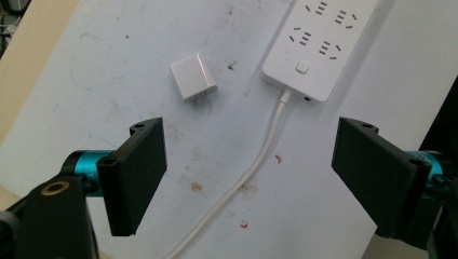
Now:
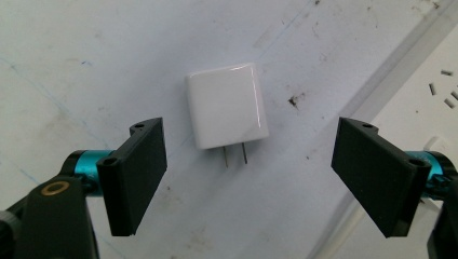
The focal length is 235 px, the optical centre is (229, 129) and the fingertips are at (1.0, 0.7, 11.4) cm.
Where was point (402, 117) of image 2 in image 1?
[279, 56]
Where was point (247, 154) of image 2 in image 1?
[212, 102]
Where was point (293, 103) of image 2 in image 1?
[230, 68]
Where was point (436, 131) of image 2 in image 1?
[299, 58]
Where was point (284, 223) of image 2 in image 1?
[243, 134]
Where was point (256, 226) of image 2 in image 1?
[227, 139]
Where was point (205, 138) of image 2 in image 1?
[184, 94]
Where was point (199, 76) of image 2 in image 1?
[175, 65]
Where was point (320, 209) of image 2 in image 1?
[261, 122]
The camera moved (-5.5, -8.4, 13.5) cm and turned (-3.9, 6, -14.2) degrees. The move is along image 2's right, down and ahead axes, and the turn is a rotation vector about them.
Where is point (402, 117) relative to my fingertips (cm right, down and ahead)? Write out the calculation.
Same point in image 1: (279, 56)
Lens distortion: small
Corrected for the turn = (279, 56) rotated by (3.9, -6, 14.2) degrees = (273, 52)
Parallax in x = 273 - 402 = -129 px
Pixels from centre = 273 - 229 = 44 px
Depth = (focal length * move right - pixels from centre * move ahead) / parallax = (235 * (-5.5) - 44 * 13.5) / (-129) = (-1292.5 - 594) / (-129) = -1886.5 / (-129) = 14.6 cm
Right of the camera ~ 10.9 cm
Down from the camera ~ -0.8 cm
From the fingertips = (right, down, depth) - fingertips = (10.9, -0.8, 14.6) - (1.0, 0.7, 11.4) = (9.9, -1.5, 3.2) cm
Between the fingers? no
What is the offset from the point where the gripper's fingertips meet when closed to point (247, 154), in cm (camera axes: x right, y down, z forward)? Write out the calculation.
Same point in image 1: (212, 102)
Lens distortion: small
Corrected for the turn = (212, 102) rotated by (3.9, -6, 14.2) degrees = (196, 79)
Parallax in y = 79 - 154 = -75 px
Pixels from centre = 79 - 129 = -50 px
Depth = (focal length * move down - pixels from centre * move ahead) / parallax = (235 * (-8.4) - (-50) * 13.5) / (-75) = (-1974 - (-675)) / (-75) = -1299 / (-75) = 17.3 cm
Right of the camera = (x - centre x) * depth / focal length = (247 - 229) * 17.3 / 235 = 1.3 cm
Down from the camera = (y - centre y) * depth / focal length = (154 - 129) * 17.3 / 235 = 1.8 cm
From the fingertips = (right, down, depth) - fingertips = (1.3, 1.8, 17.3) - (1.0, 0.7, 11.4) = (0.3, 1.1, 5.9) cm
Between the fingers? no
